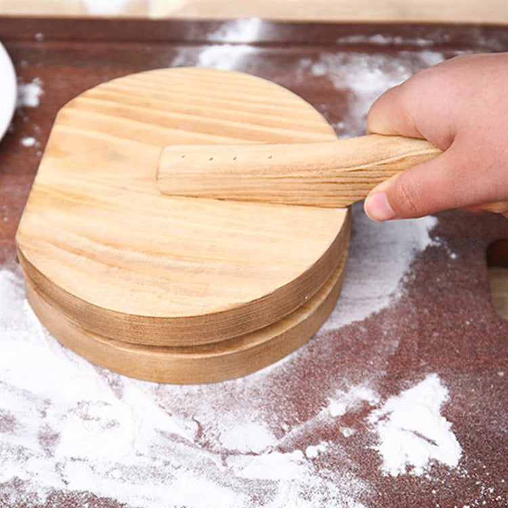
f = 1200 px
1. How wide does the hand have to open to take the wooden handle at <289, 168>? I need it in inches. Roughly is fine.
Just about 1 inch.
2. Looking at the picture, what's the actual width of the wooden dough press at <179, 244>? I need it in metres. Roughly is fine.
Somewhere near 0.13 metres.
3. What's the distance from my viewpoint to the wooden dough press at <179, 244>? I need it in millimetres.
The wooden dough press at <179, 244> sits about 481 millimetres away.
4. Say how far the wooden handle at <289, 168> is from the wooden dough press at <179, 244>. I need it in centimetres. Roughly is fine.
It's about 5 centimetres.
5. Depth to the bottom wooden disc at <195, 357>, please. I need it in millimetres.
Roughly 477 millimetres.
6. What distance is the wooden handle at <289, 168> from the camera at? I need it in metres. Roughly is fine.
0.48 metres or so.
